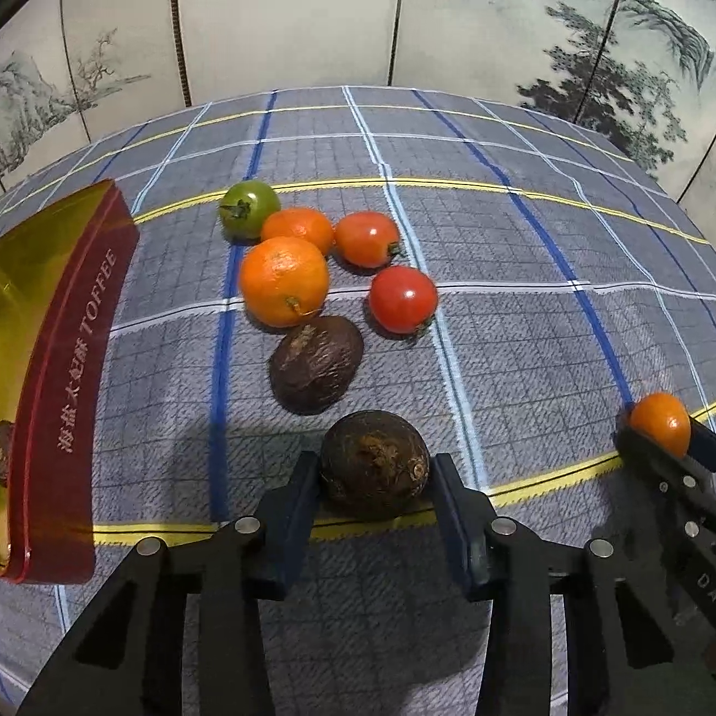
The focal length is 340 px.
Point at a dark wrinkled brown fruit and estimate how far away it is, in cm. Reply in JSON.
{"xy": [374, 463], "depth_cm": 10.4}
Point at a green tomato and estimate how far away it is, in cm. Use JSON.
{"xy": [250, 208], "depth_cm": 15.9}
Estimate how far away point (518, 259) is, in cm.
19.5
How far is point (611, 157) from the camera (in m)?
0.374
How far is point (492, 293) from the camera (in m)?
0.177
